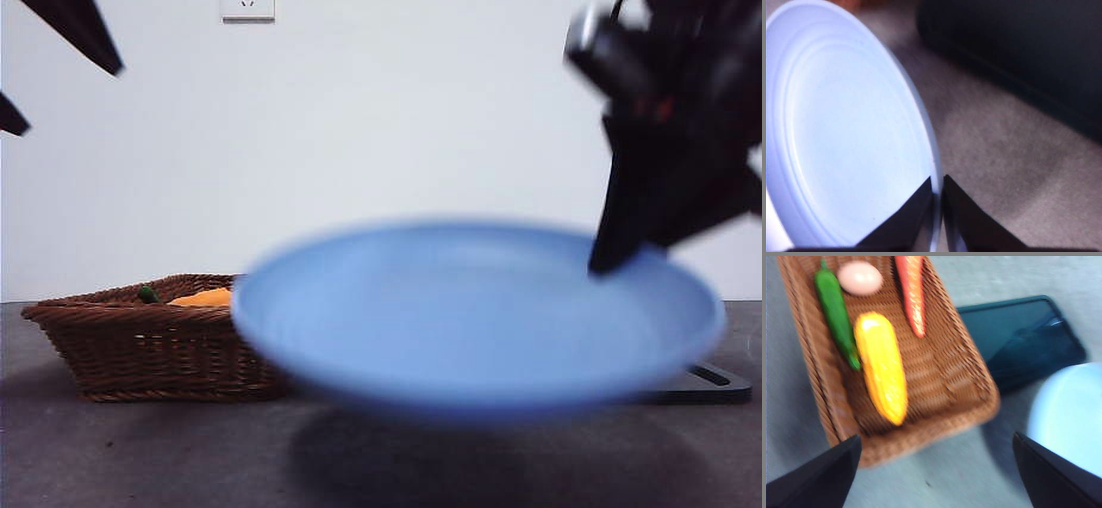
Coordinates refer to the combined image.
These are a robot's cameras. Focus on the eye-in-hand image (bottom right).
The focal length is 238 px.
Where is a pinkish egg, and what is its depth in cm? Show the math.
Position in the image: (861, 278)
Edges: (838, 278), (882, 278)
Apparent size = 882 - 838 = 44 px
Real size ≈ 6.1 cm
Distance = focal length · real size / apparent size = 238 · 6.1 / 44 = 33.0 cm
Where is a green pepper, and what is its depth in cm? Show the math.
Position in the image: (837, 314)
Edges: (826, 319), (847, 312)
Apparent size = √((847 - 826)² + (319 - 312)²) = 22 px
Real size ≈ 2.7 cm
Distance = focal length · real size / apparent size = 238 · 2.7 / 22 = 29.2 cm
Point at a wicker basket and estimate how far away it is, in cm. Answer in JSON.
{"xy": [973, 388], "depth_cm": 31.1}
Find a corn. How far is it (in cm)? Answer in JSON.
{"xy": [882, 366], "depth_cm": 27.6}
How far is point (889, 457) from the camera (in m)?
0.237
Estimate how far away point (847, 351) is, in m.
0.290
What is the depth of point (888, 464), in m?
0.290
